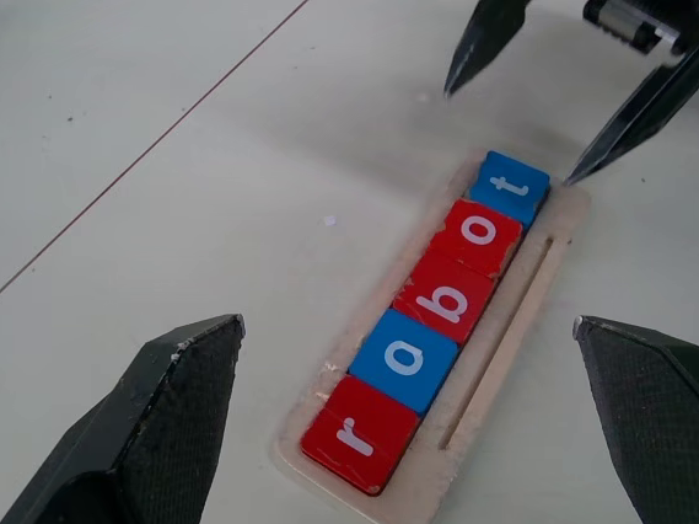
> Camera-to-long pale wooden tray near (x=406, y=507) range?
16.1 centimetres
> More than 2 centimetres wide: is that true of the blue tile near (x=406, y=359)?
yes
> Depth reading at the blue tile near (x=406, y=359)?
18.1 centimetres
